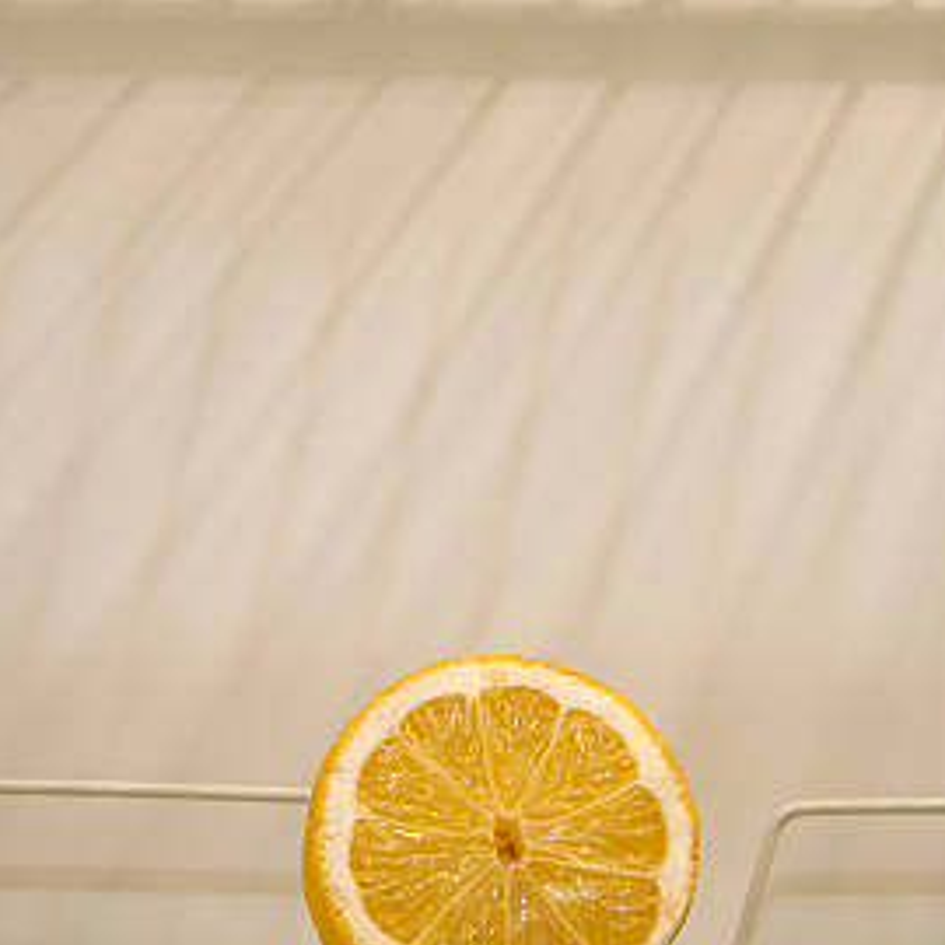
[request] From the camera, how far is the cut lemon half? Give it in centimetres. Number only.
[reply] 24.8
